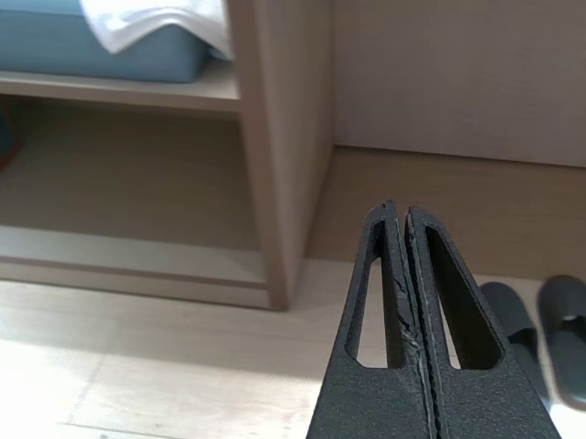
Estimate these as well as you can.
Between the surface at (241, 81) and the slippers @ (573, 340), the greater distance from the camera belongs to the slippers @ (573, 340).
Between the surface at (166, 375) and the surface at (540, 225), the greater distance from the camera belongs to the surface at (540, 225).
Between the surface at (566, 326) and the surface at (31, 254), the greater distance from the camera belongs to the surface at (31, 254).
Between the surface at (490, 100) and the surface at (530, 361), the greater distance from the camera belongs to the surface at (490, 100).
